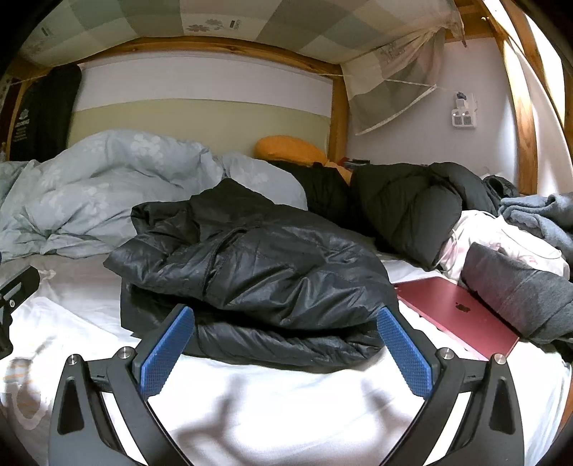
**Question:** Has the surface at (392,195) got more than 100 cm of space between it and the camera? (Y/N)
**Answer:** N

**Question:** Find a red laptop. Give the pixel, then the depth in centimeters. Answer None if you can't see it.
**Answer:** (458,315), 23.6 cm

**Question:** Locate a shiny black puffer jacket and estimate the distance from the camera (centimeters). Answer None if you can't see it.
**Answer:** (251,265), 16.8 cm

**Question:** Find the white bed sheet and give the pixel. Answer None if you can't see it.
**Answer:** (272,402)

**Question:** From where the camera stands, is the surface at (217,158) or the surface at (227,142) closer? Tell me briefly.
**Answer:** The surface at (217,158), it seems.

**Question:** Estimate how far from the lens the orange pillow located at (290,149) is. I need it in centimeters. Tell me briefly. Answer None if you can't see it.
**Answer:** Roughly 90.8 cm from the viewpoint.

